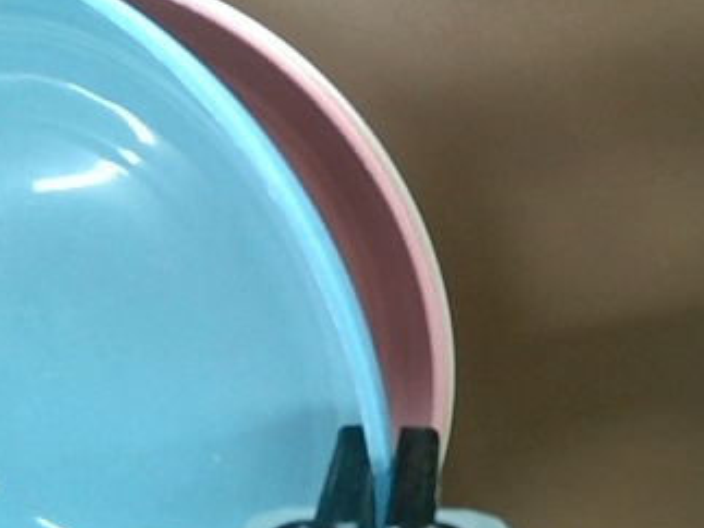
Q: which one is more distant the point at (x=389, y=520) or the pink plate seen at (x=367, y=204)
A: the pink plate seen at (x=367, y=204)
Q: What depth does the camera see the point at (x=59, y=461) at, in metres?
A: ~0.221 metres
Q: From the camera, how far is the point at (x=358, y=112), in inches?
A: ~8.7 inches
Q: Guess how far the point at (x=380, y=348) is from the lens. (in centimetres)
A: ~21.9 centimetres
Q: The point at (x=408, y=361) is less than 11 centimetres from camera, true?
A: no
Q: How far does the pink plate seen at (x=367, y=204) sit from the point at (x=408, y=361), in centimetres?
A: ~4.0 centimetres
